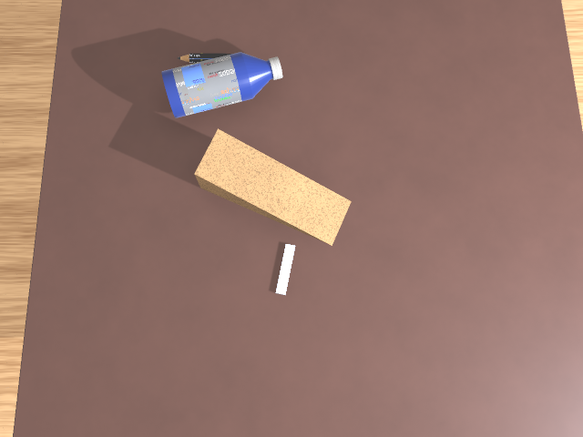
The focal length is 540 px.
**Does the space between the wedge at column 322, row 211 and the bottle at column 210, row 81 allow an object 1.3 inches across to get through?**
Yes

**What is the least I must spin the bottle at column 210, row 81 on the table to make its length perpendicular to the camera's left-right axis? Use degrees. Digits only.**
69

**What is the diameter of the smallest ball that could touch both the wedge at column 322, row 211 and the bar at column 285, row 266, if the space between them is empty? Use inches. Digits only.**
0.8

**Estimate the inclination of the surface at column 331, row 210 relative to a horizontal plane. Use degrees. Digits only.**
17

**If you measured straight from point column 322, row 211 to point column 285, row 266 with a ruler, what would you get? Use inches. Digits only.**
3.5

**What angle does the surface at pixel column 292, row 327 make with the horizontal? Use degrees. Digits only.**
0

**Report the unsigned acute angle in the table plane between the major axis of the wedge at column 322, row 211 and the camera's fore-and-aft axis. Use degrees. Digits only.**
70

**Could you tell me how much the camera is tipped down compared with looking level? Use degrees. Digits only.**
75

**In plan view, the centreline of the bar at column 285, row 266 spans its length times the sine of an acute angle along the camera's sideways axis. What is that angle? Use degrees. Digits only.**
7

